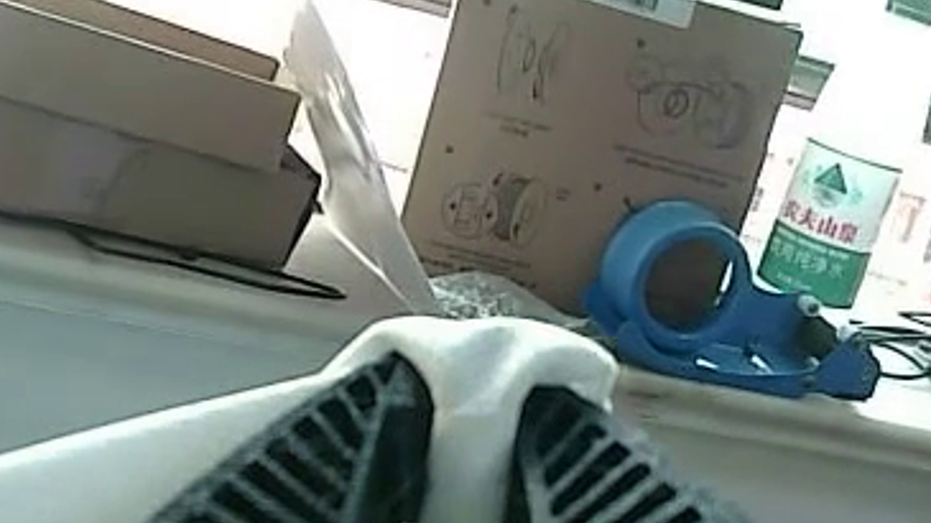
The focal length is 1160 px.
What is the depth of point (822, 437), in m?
0.589
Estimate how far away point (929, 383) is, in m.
0.665
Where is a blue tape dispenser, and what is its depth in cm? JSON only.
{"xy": [720, 309], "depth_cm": 61.0}
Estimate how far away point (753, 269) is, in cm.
61.8
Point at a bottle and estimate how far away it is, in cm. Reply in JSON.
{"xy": [835, 223], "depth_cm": 64.2}
